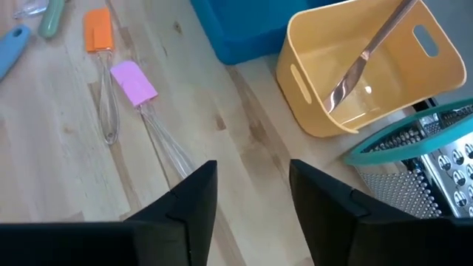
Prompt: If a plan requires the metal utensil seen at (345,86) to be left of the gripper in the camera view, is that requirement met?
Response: No.

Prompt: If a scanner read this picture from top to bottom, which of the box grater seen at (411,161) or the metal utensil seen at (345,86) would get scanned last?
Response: The box grater.

